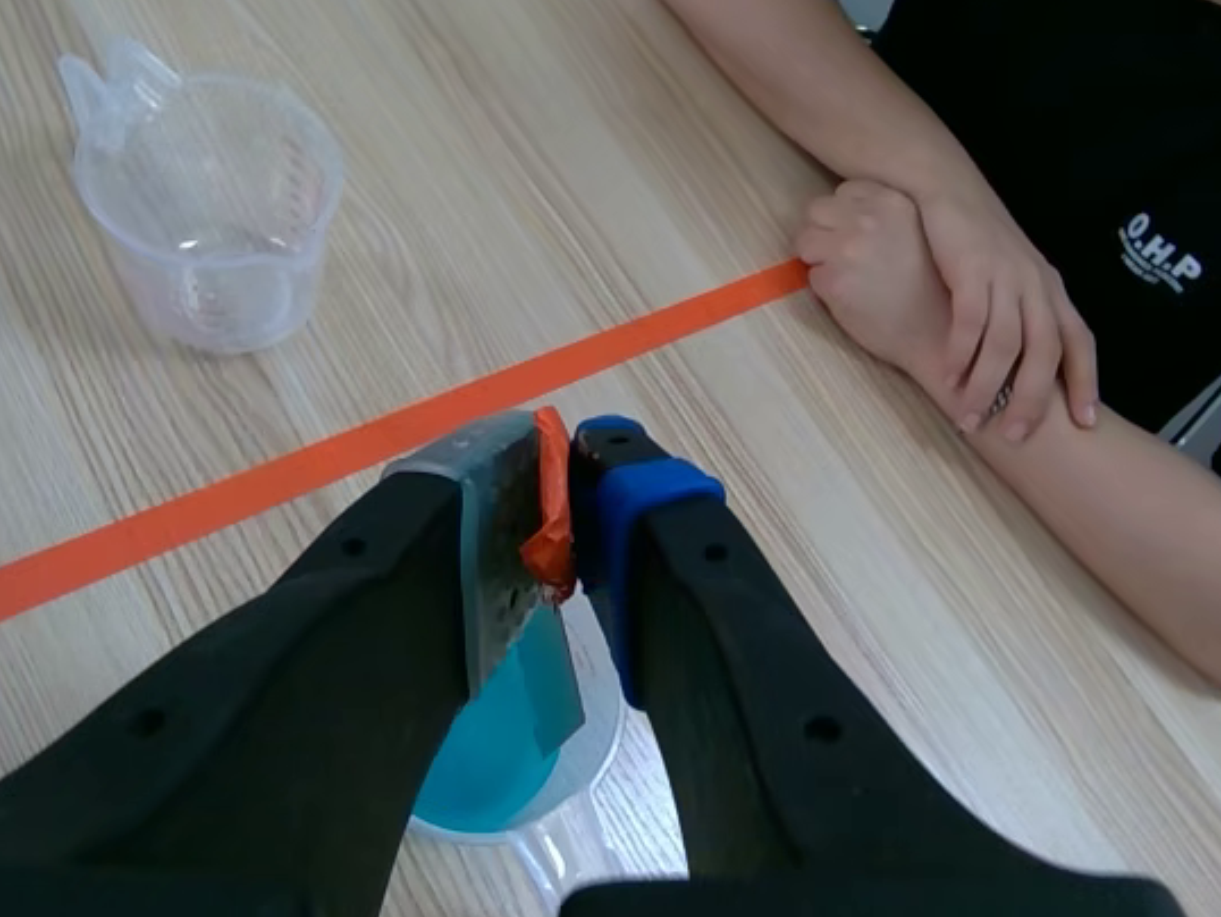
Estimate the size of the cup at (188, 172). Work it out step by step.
Physical size ≈ 10.9 cm
Endpoints: (150, 327), (213, 76)
Size in pixels = √((213 - 150)² + (327 - 76)²) = 259 px
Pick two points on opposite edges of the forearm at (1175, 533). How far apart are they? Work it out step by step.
Physical size ≈ 8.0 cm
Endpoints: (1119, 597), (1220, 483)
Size in pixels = √((1220 - 1119)² + (597 - 483)²) = 152 px
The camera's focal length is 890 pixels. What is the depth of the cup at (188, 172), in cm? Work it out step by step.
Distance = focal length · physical size / size in pixels = 890 · 10.9 / 259 = 37.5 cm
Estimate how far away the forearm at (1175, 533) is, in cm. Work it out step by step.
Distance = focal length · physical size / size in pixels = 890 · 8.0 / 152 = 46.8 cm
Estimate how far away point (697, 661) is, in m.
0.081
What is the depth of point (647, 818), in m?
0.367
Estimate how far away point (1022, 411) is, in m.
0.475
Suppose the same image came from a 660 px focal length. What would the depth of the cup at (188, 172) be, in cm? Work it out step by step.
Distance = focal length · physical size / size in pixels = 660 · 10.9 / 259 = 27.8 cm
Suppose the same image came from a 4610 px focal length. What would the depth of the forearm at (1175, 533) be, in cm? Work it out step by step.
Distance = focal length · physical size / size in pixels = 4610 · 8.0 / 152 = 242.6 cm
